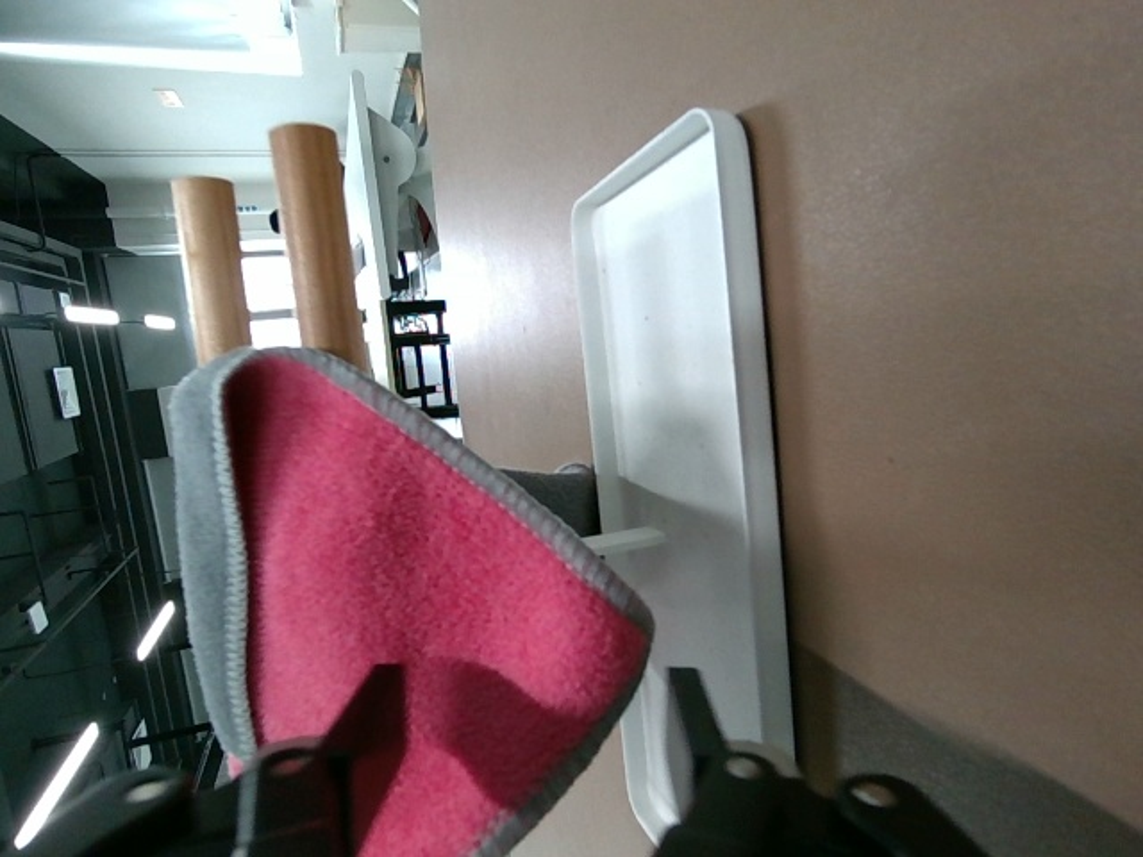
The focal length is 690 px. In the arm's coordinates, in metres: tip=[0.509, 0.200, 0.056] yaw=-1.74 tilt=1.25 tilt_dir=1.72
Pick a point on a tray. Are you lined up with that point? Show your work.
Tray: pixel (688, 357)
Where the gripper would land, going straight down: (749, 640)
Error right in the picture: about -0.042 m
Error up in the picture: about 0.066 m
Picture right, in the arm's axes = (cos(yaw), sin(yaw)) = (cos(-1.74), sin(-1.74)) = (-0.168, -0.986)
Picture up, in the arm's axes = (-sin(yaw), cos(yaw)) = (0.986, -0.168)
Move = error right * picture right + error up * picture up = -0.042 * (-0.168, -0.986) + 0.066 * (0.986, -0.168) = (0.072, 0.030) m
Target = tip + move = (0.509, 0.200) + (0.072, 0.030) = (0.581, 0.230) m
Distance to move = sqrt(0.072^2 + 0.030^2) = 0.078 m
Lined up (within 0.02 m)? 0.078 >= 0.02, so no
